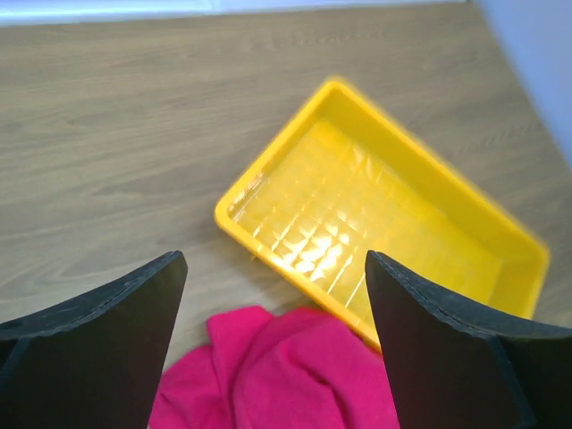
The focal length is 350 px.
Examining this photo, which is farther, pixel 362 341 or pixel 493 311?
pixel 362 341

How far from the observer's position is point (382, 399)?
0.300 m

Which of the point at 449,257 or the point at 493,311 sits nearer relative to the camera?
the point at 493,311

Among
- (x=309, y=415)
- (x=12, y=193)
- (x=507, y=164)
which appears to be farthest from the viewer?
(x=507, y=164)

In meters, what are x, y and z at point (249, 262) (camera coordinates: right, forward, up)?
(-0.045, 0.406, -0.049)

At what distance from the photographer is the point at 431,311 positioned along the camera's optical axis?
84mm

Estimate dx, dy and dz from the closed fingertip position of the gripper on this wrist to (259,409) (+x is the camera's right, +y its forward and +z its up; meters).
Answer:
(-0.019, 0.155, -0.150)

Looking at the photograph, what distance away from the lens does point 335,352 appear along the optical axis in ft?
1.058

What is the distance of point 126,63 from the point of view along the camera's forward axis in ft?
1.434

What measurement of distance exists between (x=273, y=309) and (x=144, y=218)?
0.579ft

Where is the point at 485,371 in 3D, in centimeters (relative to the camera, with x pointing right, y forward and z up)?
(3.5, 6.1, -2.7)

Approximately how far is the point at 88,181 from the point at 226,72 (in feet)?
0.749

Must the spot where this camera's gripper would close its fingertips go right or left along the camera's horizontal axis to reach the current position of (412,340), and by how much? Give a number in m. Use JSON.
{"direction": "right", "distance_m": 0.040}

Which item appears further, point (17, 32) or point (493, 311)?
point (17, 32)

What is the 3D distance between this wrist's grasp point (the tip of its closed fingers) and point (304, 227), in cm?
29.1

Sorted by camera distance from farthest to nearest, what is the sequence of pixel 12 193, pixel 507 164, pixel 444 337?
pixel 507 164, pixel 12 193, pixel 444 337

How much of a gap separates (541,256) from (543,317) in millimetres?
116

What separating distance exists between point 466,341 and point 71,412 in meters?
0.083

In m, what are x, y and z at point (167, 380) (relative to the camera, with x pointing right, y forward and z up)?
(-0.117, 0.335, -0.155)

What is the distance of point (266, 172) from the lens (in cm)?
42.9

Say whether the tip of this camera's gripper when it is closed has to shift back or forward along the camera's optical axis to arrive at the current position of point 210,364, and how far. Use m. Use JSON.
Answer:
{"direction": "forward", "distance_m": 0.195}

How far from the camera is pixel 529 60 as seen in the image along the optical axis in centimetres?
65.7

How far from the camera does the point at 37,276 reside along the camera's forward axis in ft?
1.120

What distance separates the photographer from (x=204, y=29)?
0.486 meters

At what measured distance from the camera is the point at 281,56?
20.10 inches

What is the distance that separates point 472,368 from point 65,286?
0.383 m

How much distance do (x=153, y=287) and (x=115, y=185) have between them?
0.316 m
